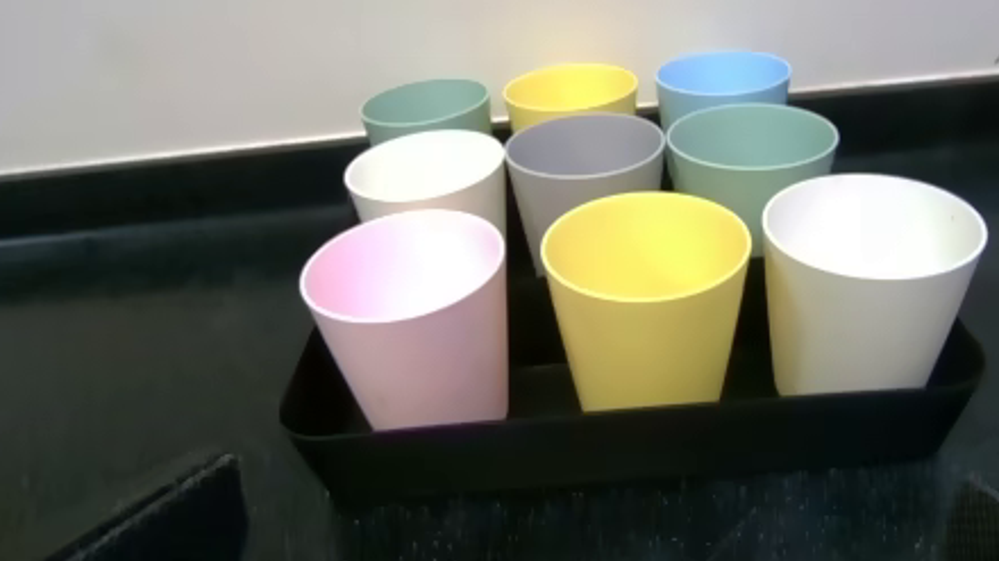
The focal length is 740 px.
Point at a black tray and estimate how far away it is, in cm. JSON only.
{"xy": [748, 434], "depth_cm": 31.3}
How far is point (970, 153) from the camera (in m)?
0.594
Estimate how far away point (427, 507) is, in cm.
32.8
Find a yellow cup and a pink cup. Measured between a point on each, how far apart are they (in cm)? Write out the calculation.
Yellow cup: pixel (648, 248), depth: about 36.6 cm
Pink cup: pixel (400, 287), depth: about 35.8 cm
Gap in the image plane: about 12.3 cm
Depth gap = 36.6 - 35.8 = 0.8 cm
Distance = sqrt(gap in the image plane^2 + depth gap^2) = sqrt(12.3^2 + 0.8^2) = 12.3 cm
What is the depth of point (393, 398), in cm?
30.8
